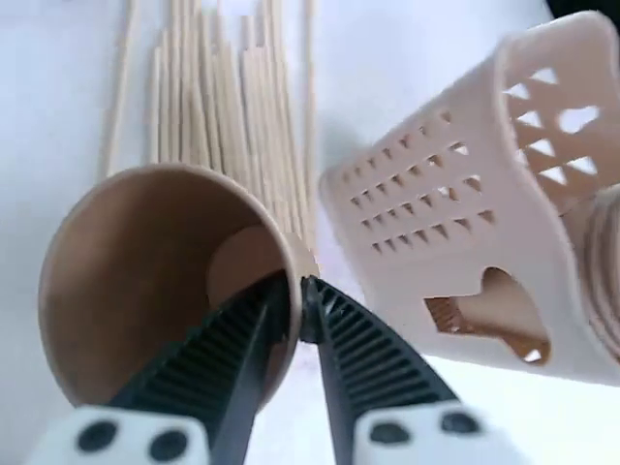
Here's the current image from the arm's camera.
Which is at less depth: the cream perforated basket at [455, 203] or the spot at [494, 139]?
spot at [494, 139]
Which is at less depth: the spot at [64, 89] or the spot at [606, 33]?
spot at [606, 33]
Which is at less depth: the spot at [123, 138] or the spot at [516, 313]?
spot at [516, 313]
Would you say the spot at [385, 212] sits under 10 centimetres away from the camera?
No
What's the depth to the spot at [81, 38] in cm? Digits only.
27.2
